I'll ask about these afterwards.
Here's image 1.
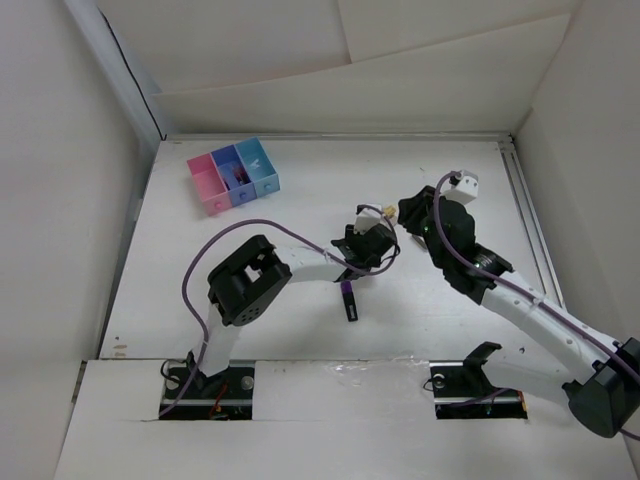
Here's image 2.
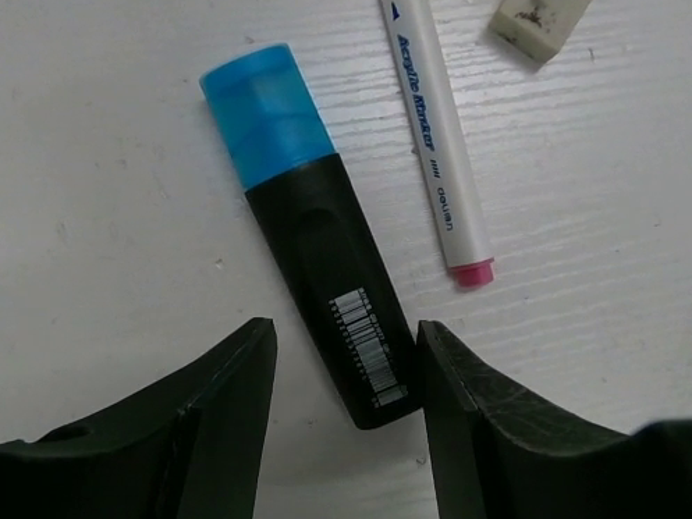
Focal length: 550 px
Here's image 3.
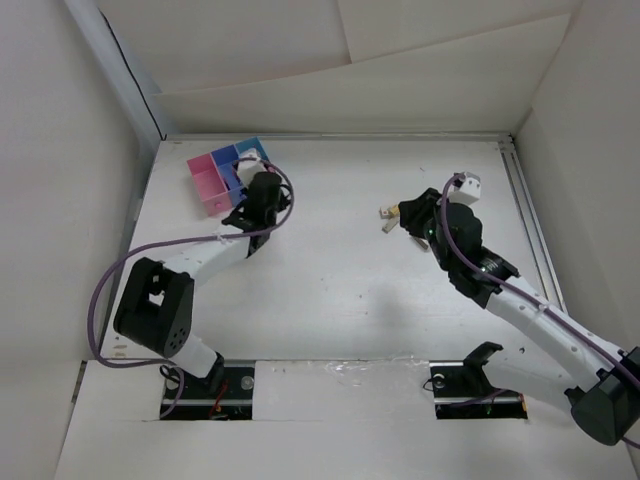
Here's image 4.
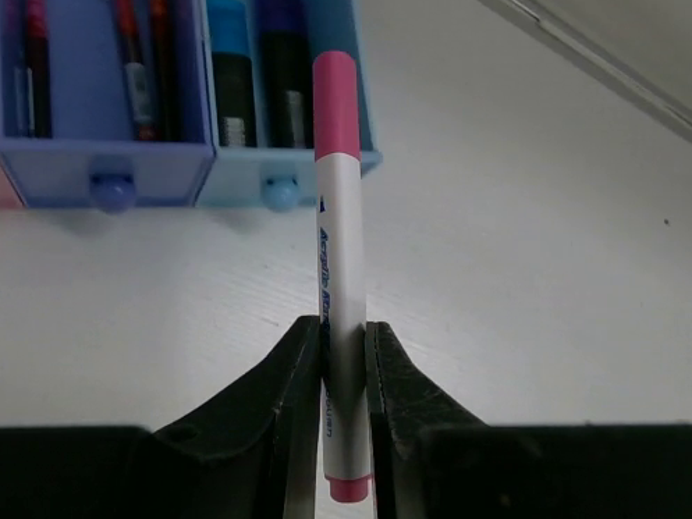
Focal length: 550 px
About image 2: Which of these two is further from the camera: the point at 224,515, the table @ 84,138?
the table @ 84,138
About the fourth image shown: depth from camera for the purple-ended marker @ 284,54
301mm
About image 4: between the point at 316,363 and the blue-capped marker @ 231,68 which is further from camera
the blue-capped marker @ 231,68
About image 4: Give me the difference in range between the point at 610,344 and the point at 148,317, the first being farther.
109mm
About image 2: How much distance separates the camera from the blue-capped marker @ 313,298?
146mm
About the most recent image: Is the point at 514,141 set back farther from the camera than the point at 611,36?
no
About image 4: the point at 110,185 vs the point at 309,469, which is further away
the point at 110,185
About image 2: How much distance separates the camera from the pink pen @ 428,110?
149mm
